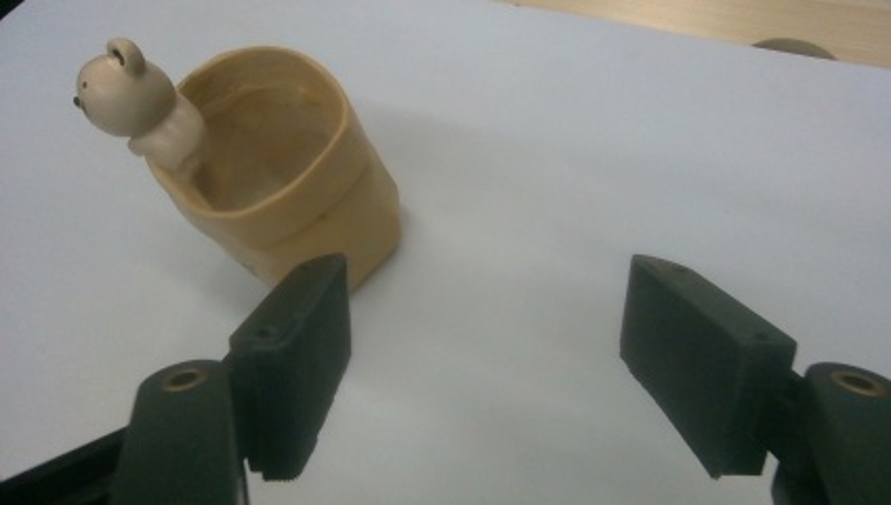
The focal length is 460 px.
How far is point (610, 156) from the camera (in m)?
0.214
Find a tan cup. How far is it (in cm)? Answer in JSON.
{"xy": [288, 194], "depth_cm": 13.3}
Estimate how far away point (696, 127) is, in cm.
21.5
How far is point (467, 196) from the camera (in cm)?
21.5
